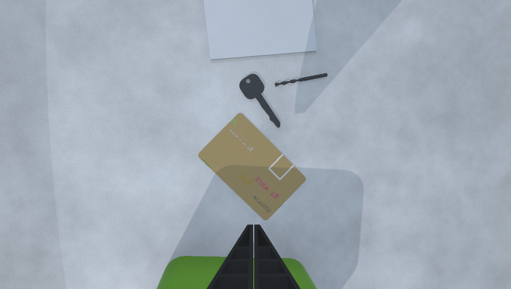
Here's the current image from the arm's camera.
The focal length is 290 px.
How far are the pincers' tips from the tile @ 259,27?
Approximately 17.5 cm.
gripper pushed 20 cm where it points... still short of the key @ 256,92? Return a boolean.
False
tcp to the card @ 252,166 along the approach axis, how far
9.0 cm or so.
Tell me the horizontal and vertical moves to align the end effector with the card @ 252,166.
0.2 cm to the left and 1.8 cm up, then it's aligned.
